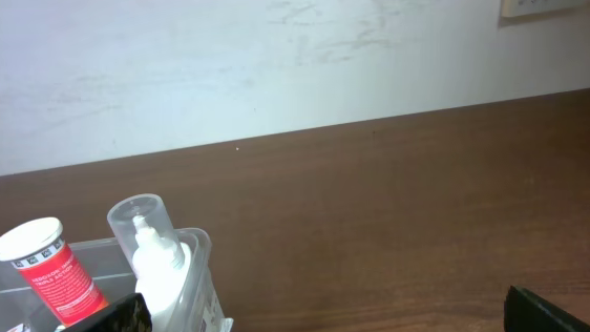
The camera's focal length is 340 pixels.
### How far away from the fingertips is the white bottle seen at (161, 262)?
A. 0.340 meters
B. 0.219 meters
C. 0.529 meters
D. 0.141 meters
D. 0.141 meters

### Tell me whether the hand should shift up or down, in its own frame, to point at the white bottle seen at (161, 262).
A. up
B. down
B. down

